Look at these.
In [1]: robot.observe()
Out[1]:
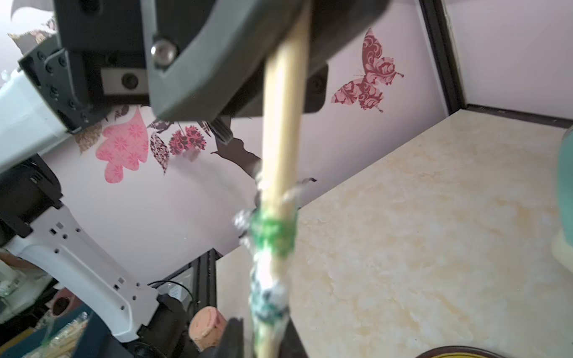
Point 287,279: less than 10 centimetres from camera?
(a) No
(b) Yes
b
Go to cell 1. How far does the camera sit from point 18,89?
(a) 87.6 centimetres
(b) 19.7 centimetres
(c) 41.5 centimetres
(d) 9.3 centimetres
b
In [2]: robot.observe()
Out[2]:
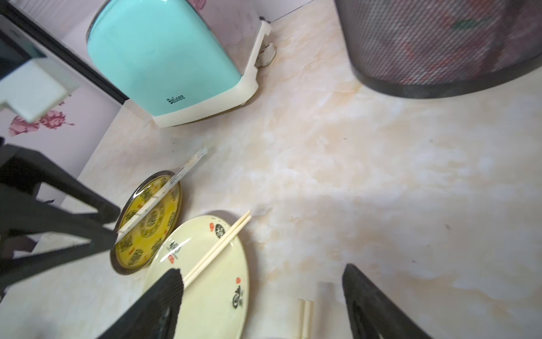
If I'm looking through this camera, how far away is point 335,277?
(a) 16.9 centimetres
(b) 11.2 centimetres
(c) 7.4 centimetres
a
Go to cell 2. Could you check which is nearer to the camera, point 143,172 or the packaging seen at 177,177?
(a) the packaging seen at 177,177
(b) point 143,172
a
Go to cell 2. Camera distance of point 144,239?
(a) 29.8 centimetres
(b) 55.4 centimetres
a
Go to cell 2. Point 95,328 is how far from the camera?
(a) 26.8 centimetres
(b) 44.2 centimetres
a
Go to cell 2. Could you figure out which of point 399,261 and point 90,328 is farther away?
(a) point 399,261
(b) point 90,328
b
